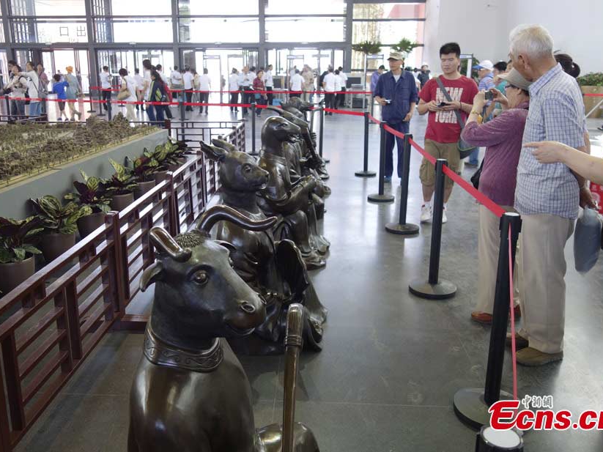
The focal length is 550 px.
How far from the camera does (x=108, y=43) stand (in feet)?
84.5

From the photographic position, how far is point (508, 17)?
82.0 feet

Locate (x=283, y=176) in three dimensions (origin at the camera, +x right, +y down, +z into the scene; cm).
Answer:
(-14, -40, 437)

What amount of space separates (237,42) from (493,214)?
24.3 metres

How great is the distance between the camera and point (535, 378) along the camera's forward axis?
10.6 ft

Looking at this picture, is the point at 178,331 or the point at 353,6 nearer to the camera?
the point at 178,331

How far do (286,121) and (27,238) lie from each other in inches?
98.6

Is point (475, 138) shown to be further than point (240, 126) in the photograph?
No

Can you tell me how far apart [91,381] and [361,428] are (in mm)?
1616

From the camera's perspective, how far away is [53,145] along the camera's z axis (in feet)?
22.3

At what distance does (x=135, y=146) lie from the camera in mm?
8380

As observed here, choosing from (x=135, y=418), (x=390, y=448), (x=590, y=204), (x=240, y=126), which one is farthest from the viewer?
(x=240, y=126)

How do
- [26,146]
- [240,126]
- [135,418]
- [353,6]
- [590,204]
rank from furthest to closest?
1. [353,6]
2. [240,126]
3. [26,146]
4. [590,204]
5. [135,418]

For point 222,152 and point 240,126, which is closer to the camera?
point 222,152

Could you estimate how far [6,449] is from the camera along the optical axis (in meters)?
2.33

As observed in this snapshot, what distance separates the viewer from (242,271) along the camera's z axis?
130 inches

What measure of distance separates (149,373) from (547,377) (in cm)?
259

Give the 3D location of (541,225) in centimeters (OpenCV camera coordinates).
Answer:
(136, 0, 308)

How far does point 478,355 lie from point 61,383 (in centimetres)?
247

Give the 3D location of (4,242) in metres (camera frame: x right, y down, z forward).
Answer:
(-2.45, 0.13, 4.55)

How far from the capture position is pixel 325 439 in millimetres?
2690

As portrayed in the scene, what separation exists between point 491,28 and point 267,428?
27.4 meters

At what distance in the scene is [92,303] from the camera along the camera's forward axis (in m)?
3.35
